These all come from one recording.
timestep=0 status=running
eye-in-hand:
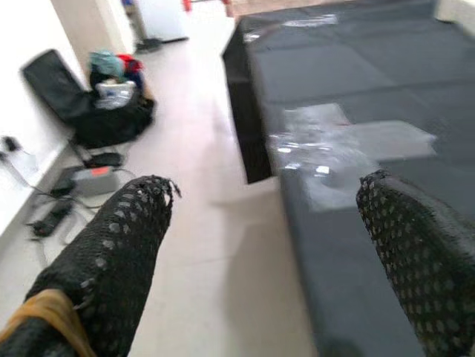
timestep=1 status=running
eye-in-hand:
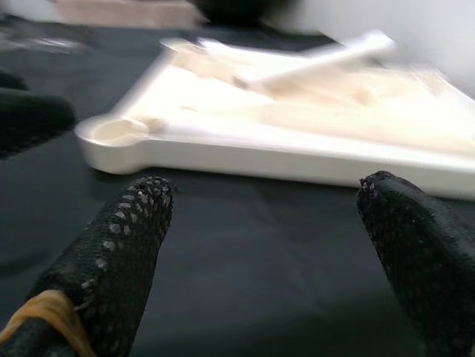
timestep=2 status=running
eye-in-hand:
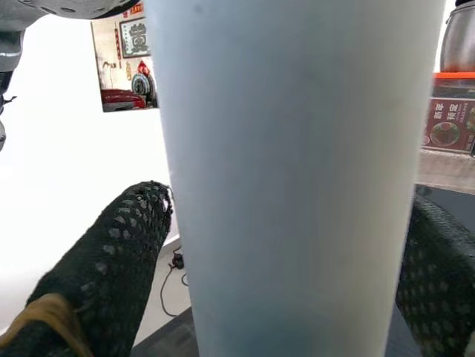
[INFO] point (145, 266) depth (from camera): 7.4 centimeters
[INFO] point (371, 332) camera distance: 6.2 centimeters
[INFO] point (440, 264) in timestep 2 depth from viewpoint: 6.2 centimeters
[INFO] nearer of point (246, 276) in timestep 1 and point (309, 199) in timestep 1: point (246, 276) in timestep 1
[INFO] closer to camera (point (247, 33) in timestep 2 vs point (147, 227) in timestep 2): point (247, 33) in timestep 2
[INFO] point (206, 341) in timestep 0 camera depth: 83.1 centimeters
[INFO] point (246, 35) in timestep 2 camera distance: 4.6 centimeters
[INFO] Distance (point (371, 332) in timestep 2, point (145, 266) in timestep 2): 5.3 centimeters
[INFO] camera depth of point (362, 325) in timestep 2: 5.9 centimeters
